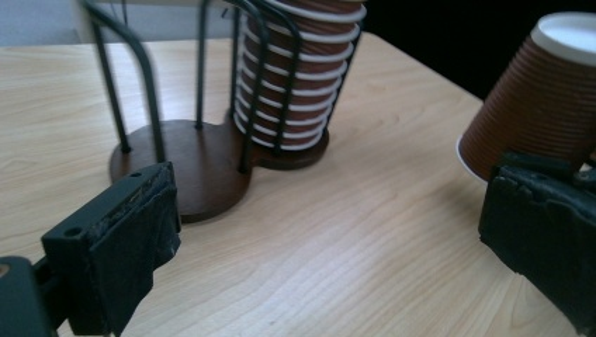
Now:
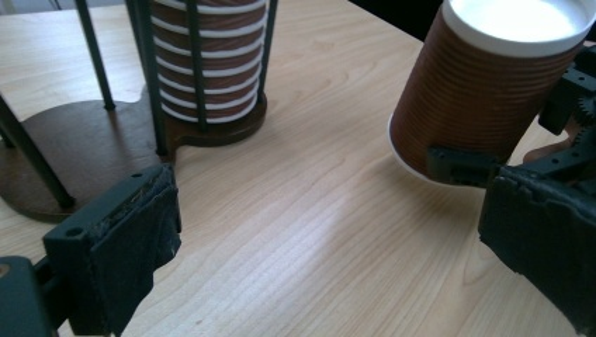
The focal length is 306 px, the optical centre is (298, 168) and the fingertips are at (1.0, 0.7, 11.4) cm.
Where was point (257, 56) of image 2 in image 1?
[331, 96]
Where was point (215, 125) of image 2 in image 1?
[287, 152]
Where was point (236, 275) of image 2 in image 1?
[303, 287]
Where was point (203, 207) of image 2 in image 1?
[273, 222]
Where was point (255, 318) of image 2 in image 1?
[320, 326]
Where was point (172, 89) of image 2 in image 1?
[256, 116]
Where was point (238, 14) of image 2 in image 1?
[327, 62]
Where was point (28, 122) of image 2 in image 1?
[134, 134]
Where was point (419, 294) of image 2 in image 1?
[468, 328]
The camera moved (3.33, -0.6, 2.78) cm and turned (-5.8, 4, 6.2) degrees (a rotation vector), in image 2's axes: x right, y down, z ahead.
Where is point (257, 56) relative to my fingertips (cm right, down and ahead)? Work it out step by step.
Match in image 1: (331, 96)
Lens distortion: small
Corrected for the turn = (331, 96) rotated by (5.8, -4, -6.2) degrees = (300, 61)
Disparity in x = 300 - 257 = 43 px
Pixels from centre = 300 - 298 = 2 px
Depth = (focal length × move right - pixels from centre × move ahead) / disparity = (306 × 3.33 - 2 × 2.78) / 43 = (1018.98 - 5.56) / 43 = 1013.42 / 43 = 23.6 cm
Right of the camera = (x - centre x) × depth / focal length = (257 - 298) × 23.6 / 306 = -3.2 cm
Down from the camera = (y - centre y) × depth / focal length = (56 - 168) × 23.6 / 306 = -8.6 cm
Offset = (right, down, depth) - fingertips = (-3.2, -8.6, 23.6) - (1.0, 0.7, 11.4) = (-4.2, -9.3, 12.2) cm
Is that point where the fingertips would close? no
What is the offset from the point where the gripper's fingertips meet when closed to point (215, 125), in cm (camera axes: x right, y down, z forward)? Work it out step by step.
Match in image 1: (287, 152)
Lens distortion: small
Corrected for the turn = (287, 152) rotated by (5.8, -4, -6.2) degrees = (262, 123)
Disparity in x = 262 - 215 = 47 px
Pixels from centre = 262 - 298 = -36 px
Depth = (focal length × move right - pixels from centre × move ahead) / disparity = (306 × 3.33 - (-36) × 2.78) / 47 = (1018.98 - (-100.08)) / 47 = 1119.06 / 47 = 23.8 cm
Right of the camera = (x - centre x) × depth / focal length = (215 - 298) × 23.8 / 306 = -6.5 cm
Down from the camera = (y - centre y) × depth / focal length = (125 - 168) × 23.8 / 306 = -3.3 cm
Offset = (right, down, depth) - fingertips = (-6.5, -3.3, 23.8) - (1.0, 0.7, 11.4) = (-7.5, -4.0, 12.4) cm
Is that point where the fingertips would close? no
